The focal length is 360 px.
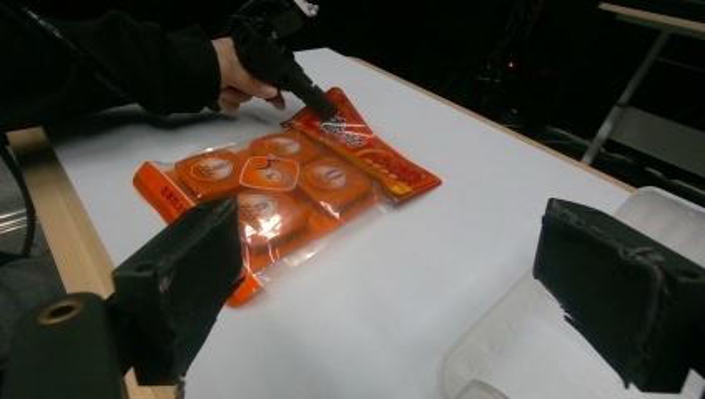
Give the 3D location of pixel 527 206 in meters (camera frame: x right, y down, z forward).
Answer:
(0.189, 0.008, 0.387)

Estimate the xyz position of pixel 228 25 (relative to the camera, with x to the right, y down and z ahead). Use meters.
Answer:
(-0.129, -0.181, 0.375)

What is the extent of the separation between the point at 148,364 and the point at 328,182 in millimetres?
275

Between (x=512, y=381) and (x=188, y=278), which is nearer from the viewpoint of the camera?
(x=188, y=278)

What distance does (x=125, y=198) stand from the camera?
319 millimetres

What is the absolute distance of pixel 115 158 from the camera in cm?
36.3

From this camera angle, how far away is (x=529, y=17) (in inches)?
75.01

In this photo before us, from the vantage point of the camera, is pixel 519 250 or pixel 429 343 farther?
pixel 519 250

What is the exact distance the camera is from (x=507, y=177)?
0.431 meters

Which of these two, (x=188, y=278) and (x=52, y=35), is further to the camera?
(x=52, y=35)

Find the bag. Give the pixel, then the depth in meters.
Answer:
(286, 188), 0.319 meters

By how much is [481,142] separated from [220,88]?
1.115ft

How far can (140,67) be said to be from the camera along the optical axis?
34.3cm

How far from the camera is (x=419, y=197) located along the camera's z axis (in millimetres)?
377

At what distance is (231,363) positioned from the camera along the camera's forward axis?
0.714 ft

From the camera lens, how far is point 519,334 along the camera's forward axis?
25.7cm

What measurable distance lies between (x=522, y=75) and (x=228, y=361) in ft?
7.413

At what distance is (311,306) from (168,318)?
0.656ft
